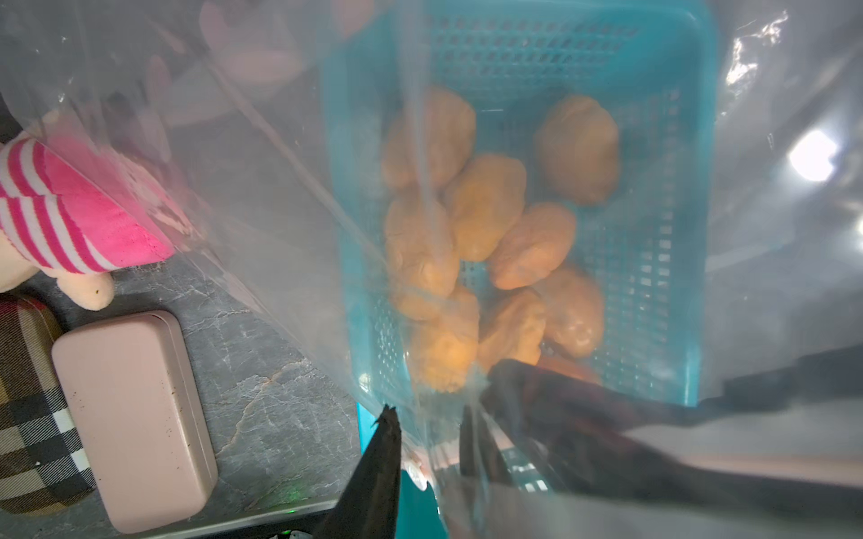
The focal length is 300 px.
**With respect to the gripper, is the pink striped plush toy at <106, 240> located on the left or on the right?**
left

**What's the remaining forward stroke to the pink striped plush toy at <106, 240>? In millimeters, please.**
116

